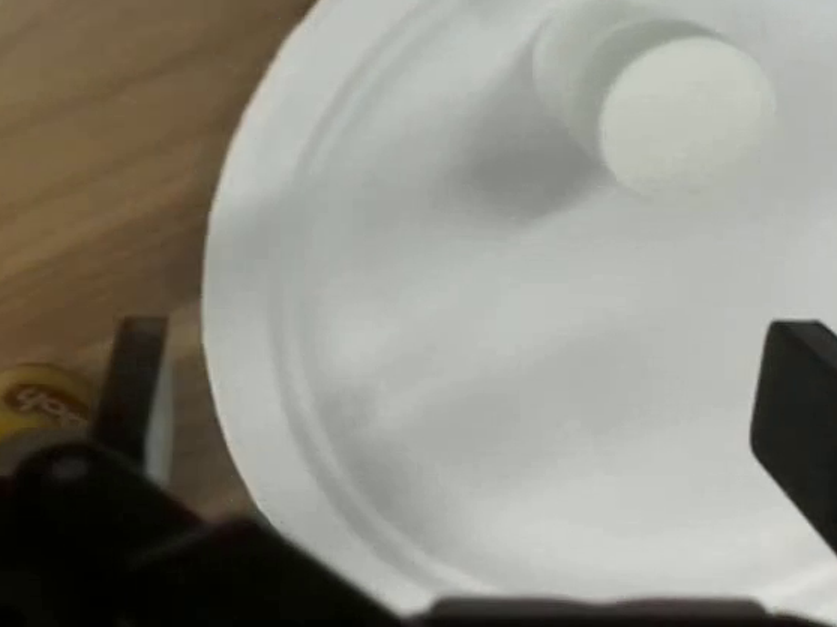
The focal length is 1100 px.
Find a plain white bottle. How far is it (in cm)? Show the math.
Position in the image: (647, 96)
Edges: (587, 152), (706, 28)
Span in the image = sqrt((706 - 587)^2 + (152 - 28)^2) = 172 px
Physical span ≈ 3.0 cm
Depth = focal length * physical span / span in the image = 1100 * 3.0 / 172 = 19.2 cm
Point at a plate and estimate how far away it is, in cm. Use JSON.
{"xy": [572, 410], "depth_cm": 28.2}
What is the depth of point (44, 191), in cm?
26.2
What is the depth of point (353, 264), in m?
0.27
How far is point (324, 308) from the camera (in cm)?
26.6
